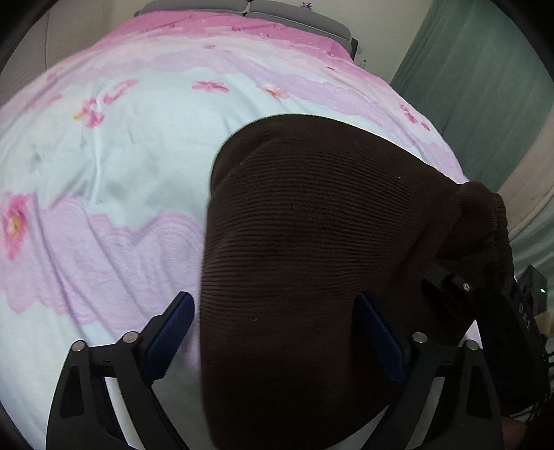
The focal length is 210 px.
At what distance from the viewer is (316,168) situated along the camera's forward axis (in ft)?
0.276

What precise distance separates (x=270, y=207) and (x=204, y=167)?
0.107 metres

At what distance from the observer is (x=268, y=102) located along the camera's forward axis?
238 mm

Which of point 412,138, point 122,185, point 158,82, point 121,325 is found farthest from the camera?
point 412,138

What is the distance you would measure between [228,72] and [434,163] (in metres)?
0.440

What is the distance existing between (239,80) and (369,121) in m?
0.234

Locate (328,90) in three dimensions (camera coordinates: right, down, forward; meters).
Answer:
(0.108, -0.282, 0.336)

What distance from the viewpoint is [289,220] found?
8.2 centimetres

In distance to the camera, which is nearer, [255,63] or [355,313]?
[355,313]

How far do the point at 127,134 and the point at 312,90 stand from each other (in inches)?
12.33

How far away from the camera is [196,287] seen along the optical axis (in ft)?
0.429

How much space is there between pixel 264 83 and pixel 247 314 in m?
0.330

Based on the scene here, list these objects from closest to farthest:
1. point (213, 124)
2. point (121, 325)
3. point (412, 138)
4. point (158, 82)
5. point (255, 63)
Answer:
1. point (121, 325)
2. point (213, 124)
3. point (158, 82)
4. point (255, 63)
5. point (412, 138)

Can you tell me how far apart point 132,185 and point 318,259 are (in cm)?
15.5

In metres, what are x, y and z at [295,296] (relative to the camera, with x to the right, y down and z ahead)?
(0.009, 0.025, 0.084)

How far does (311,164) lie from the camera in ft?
0.276

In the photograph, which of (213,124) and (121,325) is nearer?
(121,325)

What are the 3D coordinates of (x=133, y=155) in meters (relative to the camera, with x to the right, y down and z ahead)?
(-0.126, -0.071, 0.151)

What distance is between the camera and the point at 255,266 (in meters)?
0.083

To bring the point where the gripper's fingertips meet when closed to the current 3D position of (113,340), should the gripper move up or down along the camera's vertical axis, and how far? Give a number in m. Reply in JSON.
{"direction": "down", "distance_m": 0.034}

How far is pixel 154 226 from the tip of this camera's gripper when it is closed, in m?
0.096

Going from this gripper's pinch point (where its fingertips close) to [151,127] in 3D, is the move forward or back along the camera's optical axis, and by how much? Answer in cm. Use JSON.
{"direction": "forward", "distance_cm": 3.4}

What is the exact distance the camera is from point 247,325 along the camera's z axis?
8.1 cm

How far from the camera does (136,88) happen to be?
19.0cm

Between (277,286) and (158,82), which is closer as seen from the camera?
(277,286)

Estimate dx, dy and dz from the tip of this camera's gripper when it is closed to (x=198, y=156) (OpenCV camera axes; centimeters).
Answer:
(-6.4, -10.2, 3.4)

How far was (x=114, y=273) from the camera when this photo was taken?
11.6 cm
